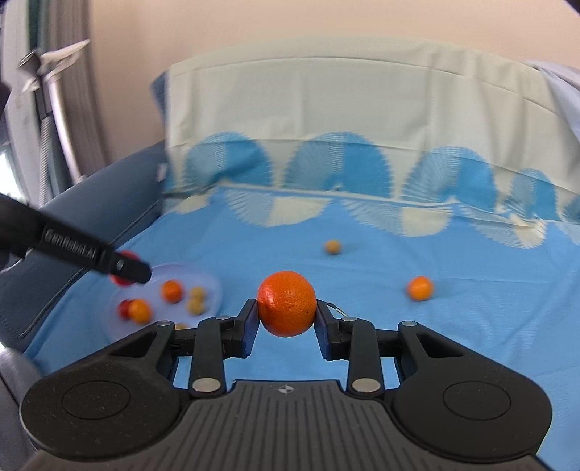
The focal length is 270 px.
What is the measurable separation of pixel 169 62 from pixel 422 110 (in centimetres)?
81.2

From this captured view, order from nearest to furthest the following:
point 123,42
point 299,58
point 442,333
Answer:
point 442,333 < point 299,58 < point 123,42

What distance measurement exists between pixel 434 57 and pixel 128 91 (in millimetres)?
1041

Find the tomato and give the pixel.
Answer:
(127, 254)

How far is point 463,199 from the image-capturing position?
1.840 feet

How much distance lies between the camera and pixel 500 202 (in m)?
0.525

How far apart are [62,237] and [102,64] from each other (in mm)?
1169

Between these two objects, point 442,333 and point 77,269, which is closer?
point 442,333

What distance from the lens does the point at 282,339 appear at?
340 mm

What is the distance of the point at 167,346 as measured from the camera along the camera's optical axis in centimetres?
7.7

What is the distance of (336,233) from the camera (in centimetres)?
53.1

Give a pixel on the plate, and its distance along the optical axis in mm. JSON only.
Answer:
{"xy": [214, 286], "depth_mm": 405}

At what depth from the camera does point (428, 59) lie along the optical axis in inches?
18.56

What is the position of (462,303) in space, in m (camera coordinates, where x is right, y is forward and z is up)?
(0.267, 0.347, -0.092)

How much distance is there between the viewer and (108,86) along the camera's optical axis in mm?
796

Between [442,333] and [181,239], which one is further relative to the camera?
[181,239]

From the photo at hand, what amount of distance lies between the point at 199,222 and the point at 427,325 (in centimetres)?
50.5

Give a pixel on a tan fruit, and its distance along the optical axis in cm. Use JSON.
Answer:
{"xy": [332, 246], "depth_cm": 47.4}

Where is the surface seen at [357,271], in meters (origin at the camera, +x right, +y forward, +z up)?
(0.115, 0.436, -0.047)

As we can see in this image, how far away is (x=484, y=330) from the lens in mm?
297
